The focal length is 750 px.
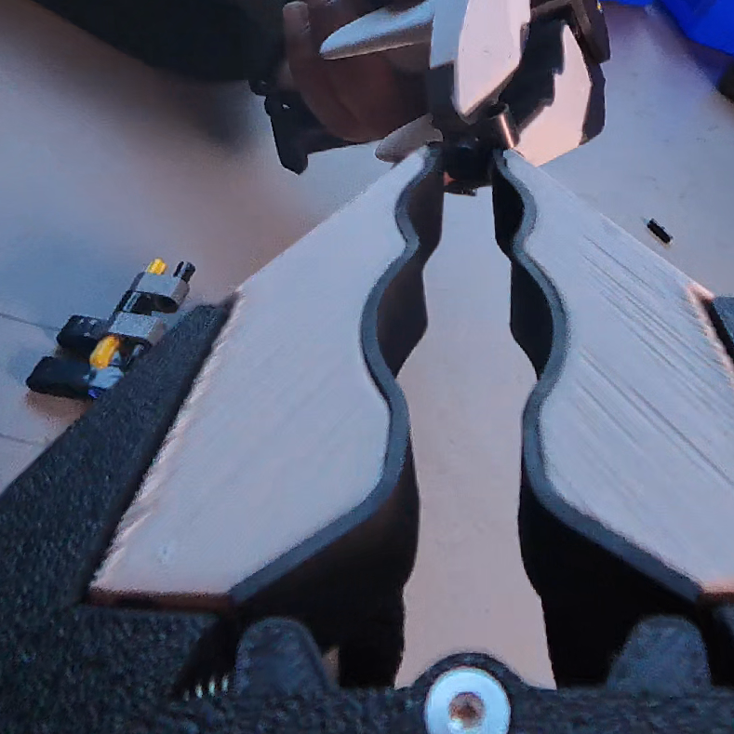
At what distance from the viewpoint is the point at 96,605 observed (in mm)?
71

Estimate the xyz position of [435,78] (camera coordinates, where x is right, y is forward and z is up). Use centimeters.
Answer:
(1.5, 14.6, 6.1)

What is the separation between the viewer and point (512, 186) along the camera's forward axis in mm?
117

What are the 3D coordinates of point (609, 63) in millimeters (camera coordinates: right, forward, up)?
(184, 513, 232)

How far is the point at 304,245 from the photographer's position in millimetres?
107

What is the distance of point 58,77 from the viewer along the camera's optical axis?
309 mm

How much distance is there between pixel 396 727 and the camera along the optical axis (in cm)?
5.7

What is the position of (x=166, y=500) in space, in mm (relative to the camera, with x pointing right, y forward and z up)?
(-18, 78, -11)

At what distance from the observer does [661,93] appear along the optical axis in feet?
1.69

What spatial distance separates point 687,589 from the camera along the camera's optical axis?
0.213ft

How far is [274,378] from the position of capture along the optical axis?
88 mm

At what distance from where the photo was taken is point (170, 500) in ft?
0.26
